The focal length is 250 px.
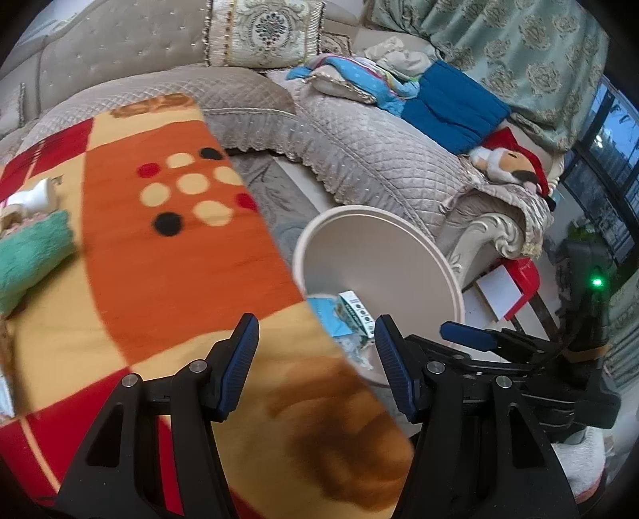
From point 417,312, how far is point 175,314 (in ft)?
1.26

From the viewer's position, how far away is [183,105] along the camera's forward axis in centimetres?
32.8

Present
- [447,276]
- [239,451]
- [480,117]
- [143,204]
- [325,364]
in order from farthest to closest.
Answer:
[480,117] > [447,276] > [143,204] > [325,364] > [239,451]

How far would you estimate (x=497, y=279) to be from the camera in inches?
29.63

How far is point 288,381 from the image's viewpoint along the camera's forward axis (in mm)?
137

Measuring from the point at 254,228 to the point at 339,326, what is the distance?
32.2cm

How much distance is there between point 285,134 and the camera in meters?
1.04

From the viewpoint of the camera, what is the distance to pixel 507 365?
0.11 metres

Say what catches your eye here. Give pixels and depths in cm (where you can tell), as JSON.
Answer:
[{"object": "green towel", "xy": [32, 252]}, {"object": "white bottle", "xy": [36, 196]}, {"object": "Santa toy", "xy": [507, 160], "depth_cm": 66.1}, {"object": "quilted grey sofa", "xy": [352, 140], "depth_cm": 77.8}, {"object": "bin", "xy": [383, 256], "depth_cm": 42.9}]

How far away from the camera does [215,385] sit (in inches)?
2.80

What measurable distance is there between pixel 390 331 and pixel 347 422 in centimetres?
7.7

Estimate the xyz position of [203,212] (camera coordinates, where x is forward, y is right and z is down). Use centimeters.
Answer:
(19.8, -9.9, -4.2)

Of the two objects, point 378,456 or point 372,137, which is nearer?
point 378,456

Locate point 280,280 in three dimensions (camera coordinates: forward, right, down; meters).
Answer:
(0.181, -0.027, 0.015)

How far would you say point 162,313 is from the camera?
0.455 ft

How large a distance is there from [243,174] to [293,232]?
1.268ft

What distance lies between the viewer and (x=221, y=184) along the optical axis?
22.5 cm

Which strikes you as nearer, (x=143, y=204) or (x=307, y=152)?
(x=143, y=204)
